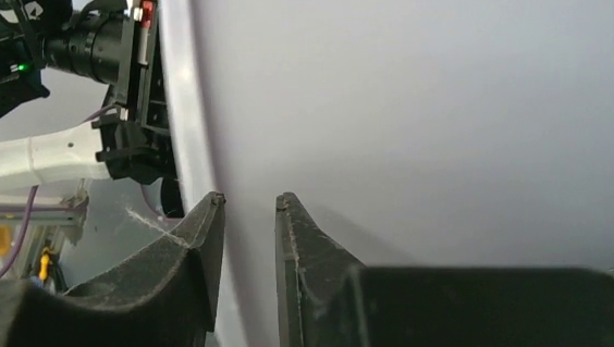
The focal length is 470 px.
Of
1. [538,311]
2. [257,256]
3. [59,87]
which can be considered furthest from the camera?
[59,87]

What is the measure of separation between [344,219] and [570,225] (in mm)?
92

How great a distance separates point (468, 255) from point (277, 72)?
0.10 meters

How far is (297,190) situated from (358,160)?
0.02 meters

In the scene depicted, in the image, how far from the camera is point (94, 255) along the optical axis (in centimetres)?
86.7

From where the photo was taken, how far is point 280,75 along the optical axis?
0.537 feet

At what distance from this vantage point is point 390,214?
0.556 feet

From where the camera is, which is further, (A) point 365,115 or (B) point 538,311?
(A) point 365,115

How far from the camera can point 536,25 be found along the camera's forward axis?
0.596ft

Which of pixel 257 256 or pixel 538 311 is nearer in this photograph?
pixel 538 311

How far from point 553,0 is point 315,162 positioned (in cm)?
11.4

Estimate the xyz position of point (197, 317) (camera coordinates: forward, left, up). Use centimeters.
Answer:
(10.8, 2.5, -3.3)

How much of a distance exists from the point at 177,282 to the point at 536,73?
0.508ft

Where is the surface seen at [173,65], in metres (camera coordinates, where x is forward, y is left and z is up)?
(0.157, 0.046, 0.037)

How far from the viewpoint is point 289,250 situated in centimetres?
10.2

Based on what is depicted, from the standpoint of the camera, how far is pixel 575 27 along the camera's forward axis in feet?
0.60

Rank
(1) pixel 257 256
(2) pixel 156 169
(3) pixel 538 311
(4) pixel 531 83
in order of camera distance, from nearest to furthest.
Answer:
1. (3) pixel 538 311
2. (1) pixel 257 256
3. (4) pixel 531 83
4. (2) pixel 156 169

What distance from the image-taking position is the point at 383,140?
0.552 feet

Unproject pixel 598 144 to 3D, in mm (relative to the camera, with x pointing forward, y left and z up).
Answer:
(186, -110, 11)

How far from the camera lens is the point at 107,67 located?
1.224 feet

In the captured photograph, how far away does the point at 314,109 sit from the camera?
16.5 cm

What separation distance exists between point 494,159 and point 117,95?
0.987ft

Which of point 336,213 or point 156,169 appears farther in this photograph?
point 156,169
